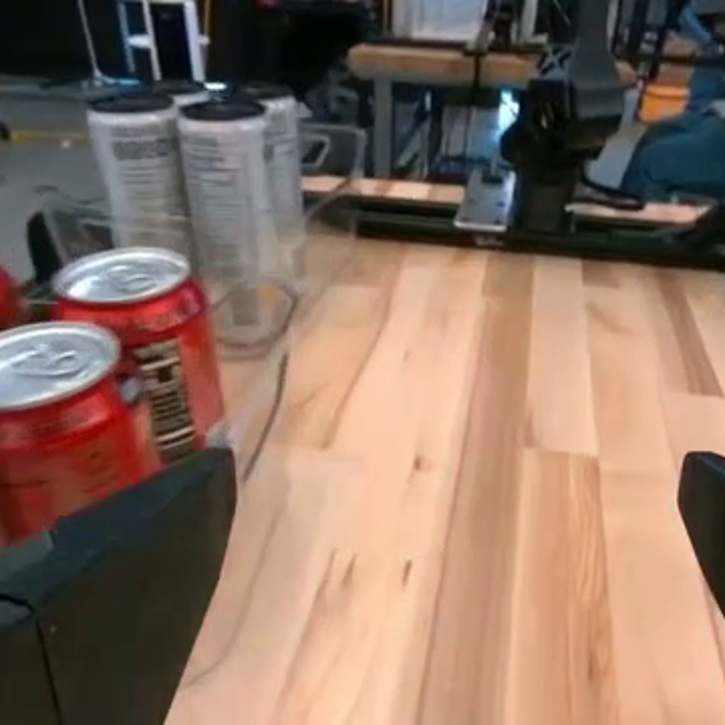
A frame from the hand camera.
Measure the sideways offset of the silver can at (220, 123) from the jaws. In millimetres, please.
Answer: 121 left
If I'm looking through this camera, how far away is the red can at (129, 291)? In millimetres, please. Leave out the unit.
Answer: 266
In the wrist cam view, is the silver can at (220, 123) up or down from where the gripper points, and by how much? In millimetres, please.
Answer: 60 up
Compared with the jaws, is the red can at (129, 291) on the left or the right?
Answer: left
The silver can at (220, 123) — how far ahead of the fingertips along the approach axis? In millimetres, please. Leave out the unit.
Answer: 320
